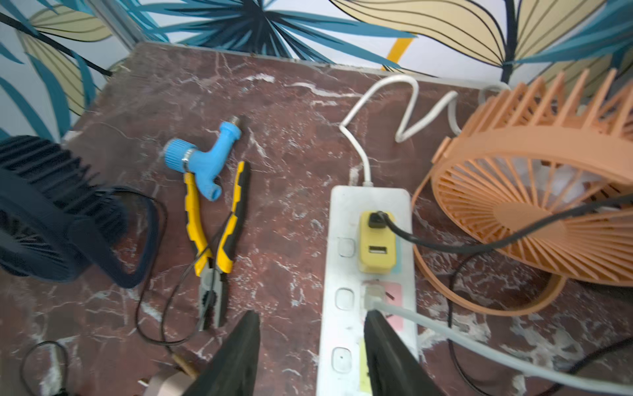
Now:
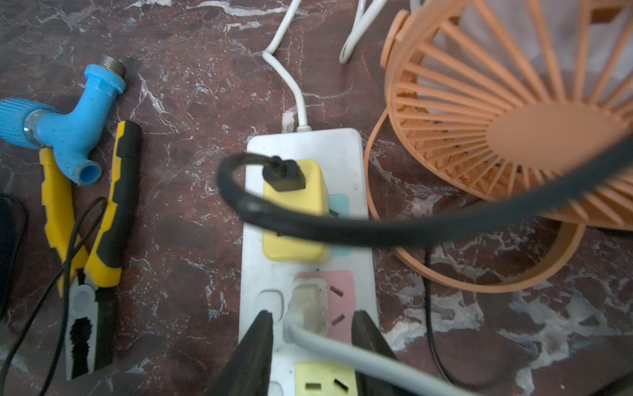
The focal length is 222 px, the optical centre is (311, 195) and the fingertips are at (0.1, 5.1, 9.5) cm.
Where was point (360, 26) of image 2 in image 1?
[415, 128]
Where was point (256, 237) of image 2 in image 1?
[338, 252]
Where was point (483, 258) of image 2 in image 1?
[492, 291]
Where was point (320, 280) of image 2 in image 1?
[380, 286]
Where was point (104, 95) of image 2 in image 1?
[230, 142]
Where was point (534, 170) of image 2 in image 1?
[520, 236]
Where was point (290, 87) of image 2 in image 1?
[358, 152]
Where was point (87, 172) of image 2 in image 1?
[215, 192]
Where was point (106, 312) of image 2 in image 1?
[224, 289]
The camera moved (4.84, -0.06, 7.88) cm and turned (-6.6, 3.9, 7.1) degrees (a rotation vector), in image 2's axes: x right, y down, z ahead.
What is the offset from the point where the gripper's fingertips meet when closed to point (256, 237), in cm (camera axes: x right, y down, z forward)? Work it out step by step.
In image 1: (338, 252)
Lens distortion: small
Without the rotation = (338, 252) rotated by (6.6, -3.9, -7.1) degrees = (327, 222)
Shift in x = 327 - 256 = 71 px
Pixels from centre = 327 - 311 = 16 px
Depth = (focal length · move right - pixels from centre · move ahead) / shift = (222 · 4.84 - 16 · 7.88) / 71 = (1074.48 - 126.08) / 71 = 948.4 / 71 = 13.4 cm
Right of the camera ≈ -3.2 cm
Down from the camera ≈ 2.3 cm
From the fingertips = (right, down, depth) - fingertips = (-3.2, 2.3, 13.4) - (0.1, 5.1, 9.5) = (-3.3, -2.8, 3.9) cm
Between the fingers? no
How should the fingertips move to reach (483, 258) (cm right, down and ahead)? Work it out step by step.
In image 1: (492, 291)
Lens distortion: small, but non-square pixels can throw off triangulation
Depth ≈ 14.8 cm
Right of the camera ≈ 11.5 cm
Down from the camera ≈ 3.9 cm
From the fingertips = (right, down, depth) - fingertips = (11.5, 3.9, 14.8) - (0.1, 5.1, 9.5) = (11.4, -1.2, 5.3) cm
Between the fingers? no
